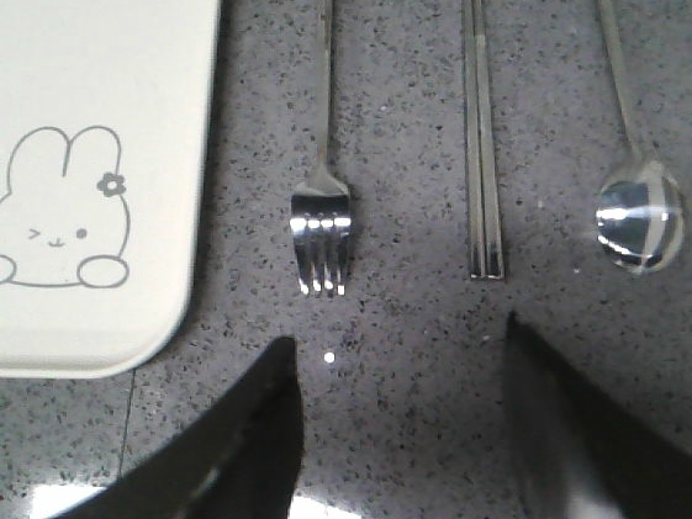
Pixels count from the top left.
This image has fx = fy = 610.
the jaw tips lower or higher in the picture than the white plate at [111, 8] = Lower
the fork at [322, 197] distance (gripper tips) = 14.5 centimetres
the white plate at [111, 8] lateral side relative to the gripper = Left
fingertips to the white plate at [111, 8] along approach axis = 20.5 centimetres
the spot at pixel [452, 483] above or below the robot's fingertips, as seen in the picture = Below
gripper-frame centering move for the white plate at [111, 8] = Left 13.6 centimetres, then up 5.8 centimetres
